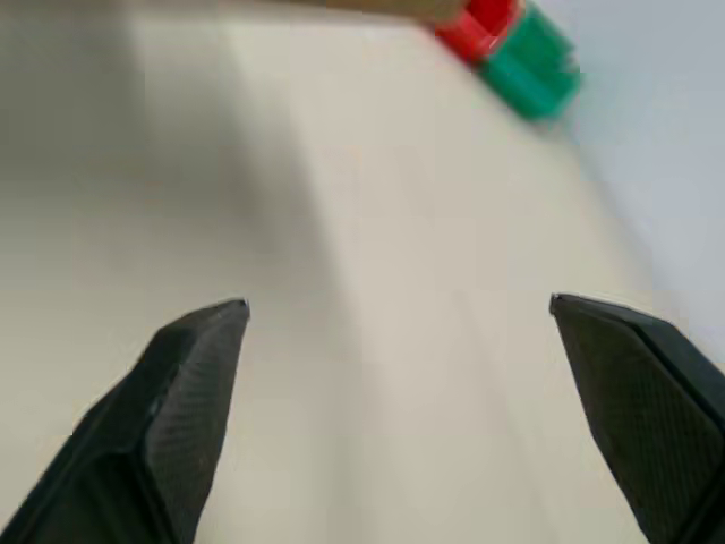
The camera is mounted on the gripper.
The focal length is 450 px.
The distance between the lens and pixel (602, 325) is three inches.
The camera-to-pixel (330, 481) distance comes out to seven inches.
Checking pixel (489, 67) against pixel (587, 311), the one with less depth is pixel (587, 311).
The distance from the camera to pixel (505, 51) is twenty-one inches.
